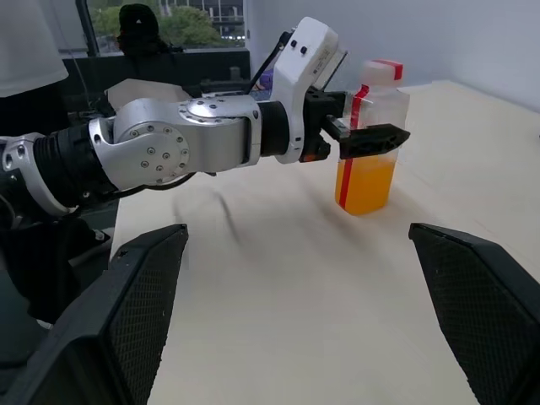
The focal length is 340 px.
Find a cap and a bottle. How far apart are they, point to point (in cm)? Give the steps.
Cap: at (380, 72), depth ≈ 32.1 cm
Bottle: at (364, 177), depth ≈ 36.7 cm
Offset in the image plane ≈ 9.9 cm
Depth offset = 36.7 - 32.1 = 4.6 cm
Total distance = sqrt(offset in the image plane^2 + depth offset^2) = sqrt(9.9^2 + 4.6^2) = 10.9 cm
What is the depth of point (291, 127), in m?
0.300
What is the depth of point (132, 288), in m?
0.066
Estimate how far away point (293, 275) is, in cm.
30.2
